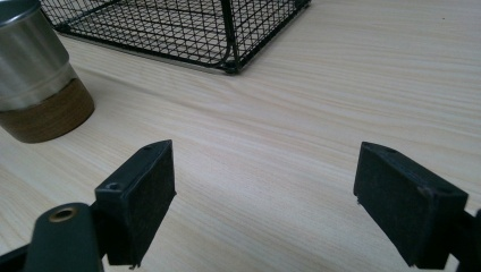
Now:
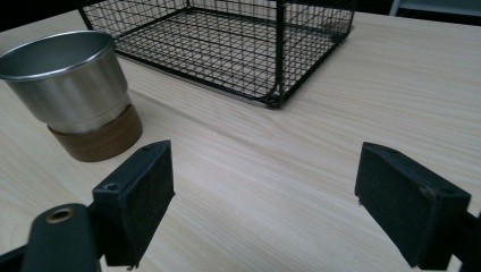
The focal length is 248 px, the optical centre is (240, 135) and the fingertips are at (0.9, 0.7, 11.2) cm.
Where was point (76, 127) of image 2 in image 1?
[11, 102]
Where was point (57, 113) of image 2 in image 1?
out of view
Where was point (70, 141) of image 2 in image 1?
[8, 119]
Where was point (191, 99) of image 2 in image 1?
[147, 73]
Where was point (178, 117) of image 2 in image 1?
[133, 91]
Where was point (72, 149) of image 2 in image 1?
[11, 128]
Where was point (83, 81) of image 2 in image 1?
[7, 46]
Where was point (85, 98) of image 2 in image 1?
[14, 67]
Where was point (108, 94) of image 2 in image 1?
[42, 64]
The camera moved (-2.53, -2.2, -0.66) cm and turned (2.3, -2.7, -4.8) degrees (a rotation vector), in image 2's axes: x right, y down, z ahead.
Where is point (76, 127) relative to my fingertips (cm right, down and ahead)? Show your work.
In image 1: (11, 102)
Lens distortion: small
Corrected for the turn = (11, 102) rotated by (-2.3, 2.7, 4.8) degrees = (36, 96)
Disparity in x = 36 − 76 = -40 px
Pixels from centre = 36 − 240 = -204 px
Depth = (focal length × move right − pixels from centre × move ahead) / disparity = (248 × (-2.53) − (-204) × (-0.66)) / (-40) = (-627.44 − 134.64) / (-40) = -762.08 / (-40) = 19.1 cm
Right of the camera = (x − centre x) × depth / focal length = (76 − 240) × 19.1 / 248 = -12.6 cm
Down from the camera = (y − centre y) × depth / focal length = (127 − 135) × 19.1 / 248 = -0.6 cm
Offset = (right, down, depth) − fingertips = (-12.6, -0.6, 19.1) − (0.9, 0.7, 11.2) = (-13.5, -1.3, 7.9) cm
Would the fingertips close on that exact spot? no
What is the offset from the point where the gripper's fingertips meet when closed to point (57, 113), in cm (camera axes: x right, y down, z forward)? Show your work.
In image 1: out of view, so can't triangulate
Estimated depth ≈ 17.0 cm
Right of the camera ≈ -12.7 cm
Down from the camera ≈ -1.5 cm
Offset = (right, down, depth) − fingertips = (-12.7, -1.5, 17.0) − (0.9, 0.7, 11.2) = (-13.6, -2.2, 5.8) cm
Would the fingertips close on that exact spot? no
